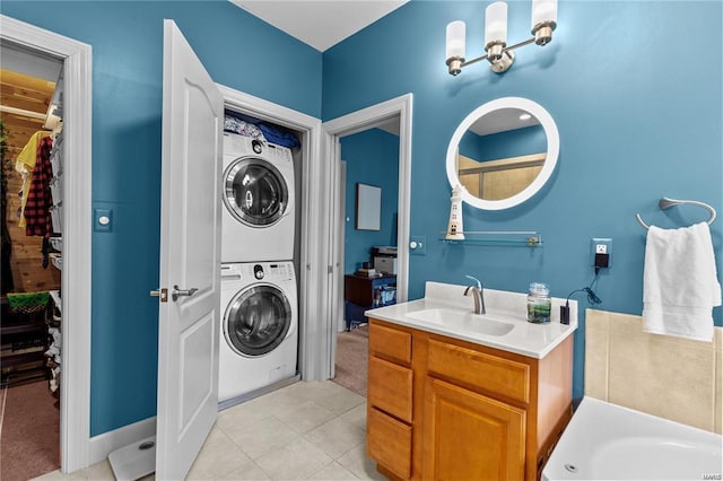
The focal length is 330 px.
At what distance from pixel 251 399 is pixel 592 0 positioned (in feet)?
9.66

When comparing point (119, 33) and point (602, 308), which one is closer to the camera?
point (602, 308)

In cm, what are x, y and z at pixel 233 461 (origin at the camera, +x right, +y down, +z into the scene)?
(-66, 113, 167)

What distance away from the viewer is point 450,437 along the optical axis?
1.28 m

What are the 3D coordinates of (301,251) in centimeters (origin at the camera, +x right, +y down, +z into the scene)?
(-50, 9, 273)

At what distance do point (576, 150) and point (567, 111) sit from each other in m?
0.19

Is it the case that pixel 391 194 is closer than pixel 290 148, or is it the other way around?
pixel 290 148

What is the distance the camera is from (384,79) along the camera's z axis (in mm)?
2215

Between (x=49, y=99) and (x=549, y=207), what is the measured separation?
4.15 m

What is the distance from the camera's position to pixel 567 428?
1.18 metres

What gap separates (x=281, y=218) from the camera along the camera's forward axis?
2.53 meters

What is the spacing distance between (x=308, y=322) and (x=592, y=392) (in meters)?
1.89

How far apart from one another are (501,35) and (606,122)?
0.61m

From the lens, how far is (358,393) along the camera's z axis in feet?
8.08

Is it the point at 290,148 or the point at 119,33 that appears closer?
the point at 119,33

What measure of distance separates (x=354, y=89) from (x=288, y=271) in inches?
57.6

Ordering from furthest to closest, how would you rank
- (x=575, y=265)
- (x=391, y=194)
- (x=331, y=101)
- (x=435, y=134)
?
(x=391, y=194) → (x=331, y=101) → (x=435, y=134) → (x=575, y=265)

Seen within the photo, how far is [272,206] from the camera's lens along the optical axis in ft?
8.18

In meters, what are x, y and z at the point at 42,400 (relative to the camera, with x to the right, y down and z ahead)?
(-2.18, 1.09, 2.23)

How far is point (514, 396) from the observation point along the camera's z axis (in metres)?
1.11

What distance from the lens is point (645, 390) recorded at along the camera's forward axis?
4.23 feet

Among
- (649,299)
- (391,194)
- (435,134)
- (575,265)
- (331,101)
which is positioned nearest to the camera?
(649,299)

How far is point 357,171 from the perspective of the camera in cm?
412
